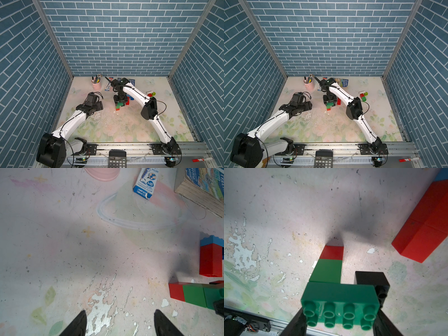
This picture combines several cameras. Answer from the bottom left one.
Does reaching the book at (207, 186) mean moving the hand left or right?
Confirmed: right.
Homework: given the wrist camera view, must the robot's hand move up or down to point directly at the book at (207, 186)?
Up, in the image.
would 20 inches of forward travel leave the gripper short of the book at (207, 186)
no
